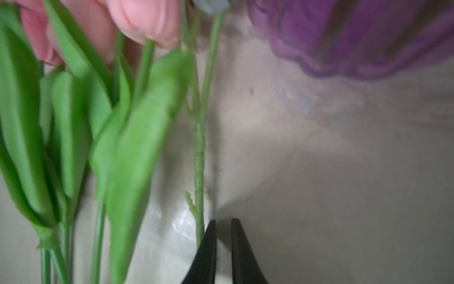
How far ahead along the tool axis is the carnation stem near (199, 172) from the TCP, in inches?
=> 0.7 inches
How far left or right of the fingertips is the carnation stem near (199, 172), in inches?
=> left: 0.6 inches
